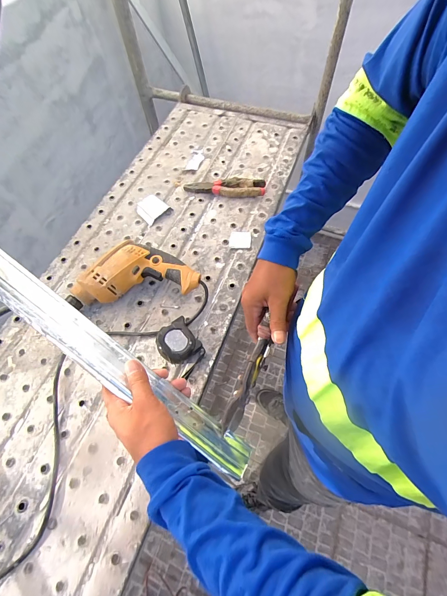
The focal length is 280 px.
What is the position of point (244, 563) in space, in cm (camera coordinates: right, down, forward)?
(1.6, 20.3, 21.4)

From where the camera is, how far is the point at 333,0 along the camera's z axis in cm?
90.4

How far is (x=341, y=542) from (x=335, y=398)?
1.217 metres

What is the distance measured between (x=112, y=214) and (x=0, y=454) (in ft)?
1.683

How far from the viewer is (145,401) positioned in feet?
0.989

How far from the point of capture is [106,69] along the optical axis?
91.8 cm

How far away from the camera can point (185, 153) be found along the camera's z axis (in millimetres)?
781

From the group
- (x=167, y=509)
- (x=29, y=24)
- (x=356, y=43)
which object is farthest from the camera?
(x=356, y=43)

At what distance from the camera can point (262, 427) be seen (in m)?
1.238

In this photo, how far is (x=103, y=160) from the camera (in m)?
1.018

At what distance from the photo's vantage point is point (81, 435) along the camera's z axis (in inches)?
17.60

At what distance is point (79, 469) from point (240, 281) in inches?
16.39

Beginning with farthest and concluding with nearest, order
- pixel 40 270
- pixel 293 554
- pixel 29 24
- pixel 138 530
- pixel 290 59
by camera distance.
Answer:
pixel 290 59, pixel 40 270, pixel 29 24, pixel 138 530, pixel 293 554

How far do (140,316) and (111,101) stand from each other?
88.4 centimetres

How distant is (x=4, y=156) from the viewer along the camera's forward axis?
70.2cm

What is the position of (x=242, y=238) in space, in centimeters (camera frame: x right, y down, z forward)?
(4.3, -13.1, 62.3)

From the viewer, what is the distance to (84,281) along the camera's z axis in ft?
1.682

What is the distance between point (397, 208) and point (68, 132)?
97.1 cm

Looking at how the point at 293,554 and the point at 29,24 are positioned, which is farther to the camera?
the point at 29,24

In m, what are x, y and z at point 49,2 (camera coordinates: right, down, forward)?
(-0.411, -0.698, 0.661)

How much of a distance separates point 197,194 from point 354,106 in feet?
1.419

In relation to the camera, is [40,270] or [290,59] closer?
[40,270]

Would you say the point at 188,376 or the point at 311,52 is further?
the point at 311,52
